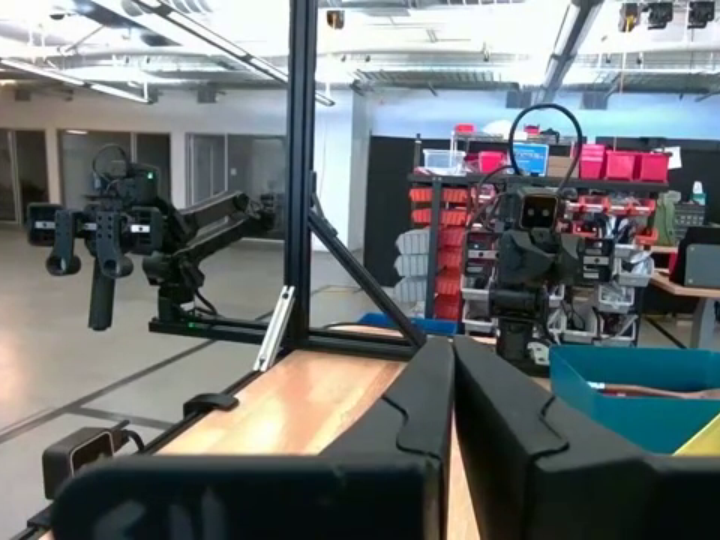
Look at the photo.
Between the spot at x=182, y=312 and the spot at x=606, y=131, the one more in the foreground is the spot at x=182, y=312.
The extra depth of the spot at x=335, y=65 over the spot at x=294, y=39 is 13 feet.
The spot at x=294, y=39 and the spot at x=423, y=45 are 14 feet apart.
The camera sees the spot at x=207, y=140 at a depth of 17 feet.
Measured in 3D, the distance from the spot at x=182, y=312 to the spot at x=207, y=140 is 15 feet.
The range from the camera to the spot at x=95, y=96 is 17 feet.
